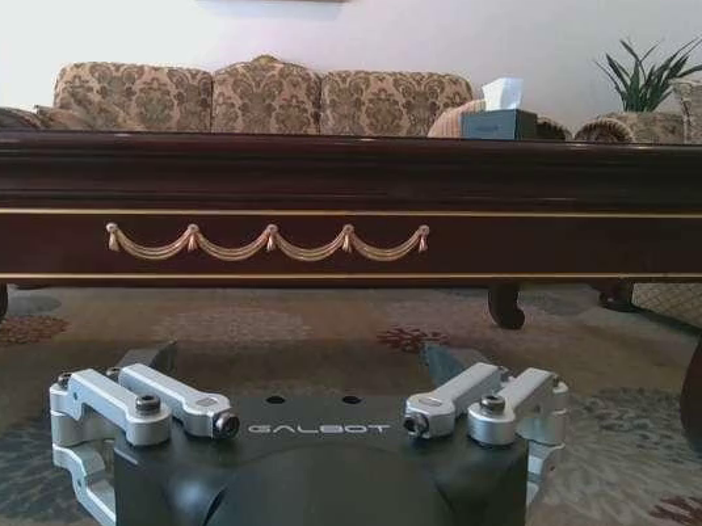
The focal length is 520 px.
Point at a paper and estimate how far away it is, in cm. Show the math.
Position in the image: (501, 95)
Opposite edges: (483, 93), (521, 93)
Apparent span = 521 − 483 = 38 px
True span ≈ 8.1 cm
Distance = focal length × true span / apparent span = 520 × 8.1 / 38 = 110.8 cm
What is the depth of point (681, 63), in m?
2.50
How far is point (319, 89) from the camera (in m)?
2.51
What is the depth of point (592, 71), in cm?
280.6
